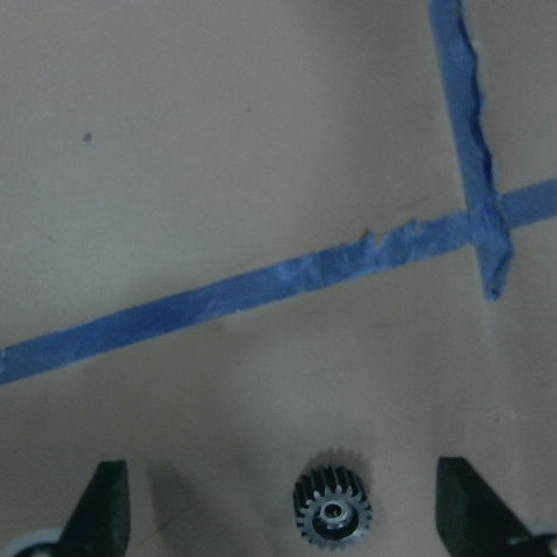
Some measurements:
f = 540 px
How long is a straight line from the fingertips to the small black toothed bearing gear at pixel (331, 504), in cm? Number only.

1.7

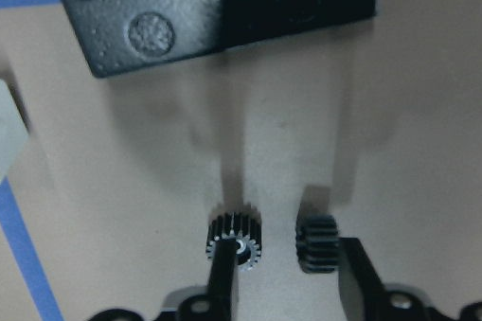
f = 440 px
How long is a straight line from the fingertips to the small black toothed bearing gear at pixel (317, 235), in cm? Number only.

1.5

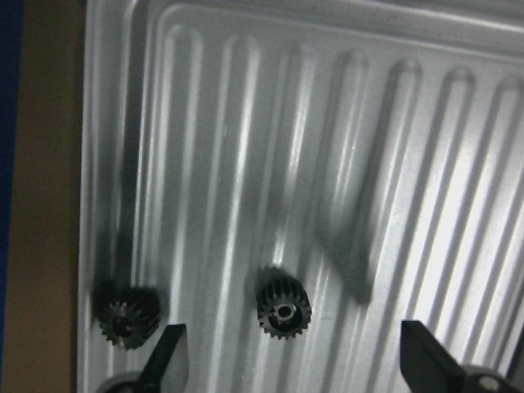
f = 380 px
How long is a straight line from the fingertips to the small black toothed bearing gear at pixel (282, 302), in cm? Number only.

2.0

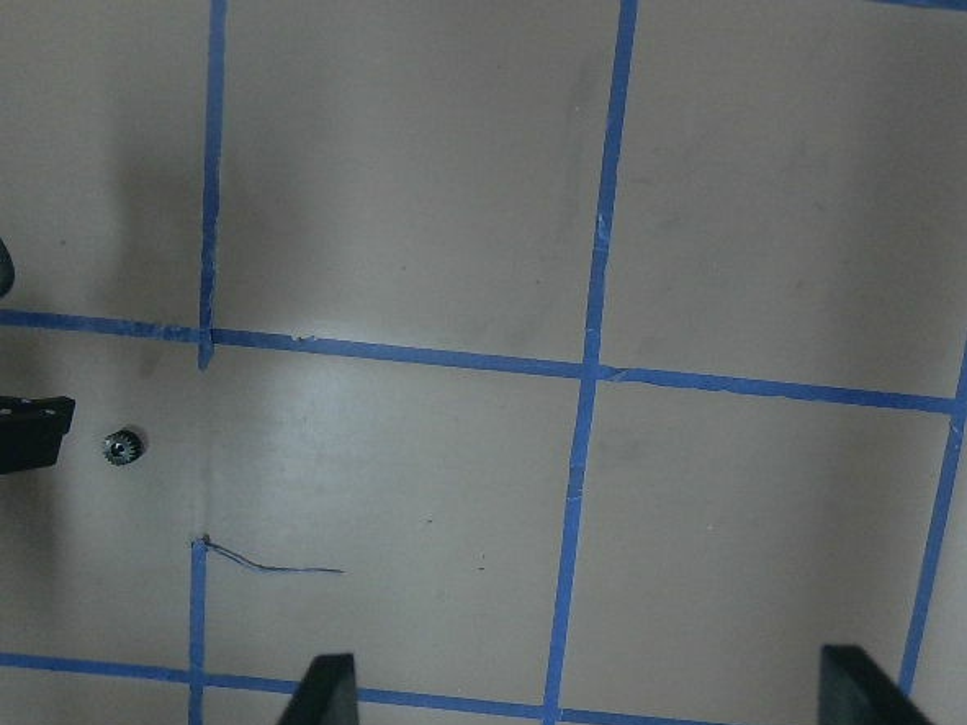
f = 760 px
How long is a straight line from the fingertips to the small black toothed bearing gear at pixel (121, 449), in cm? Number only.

43.6

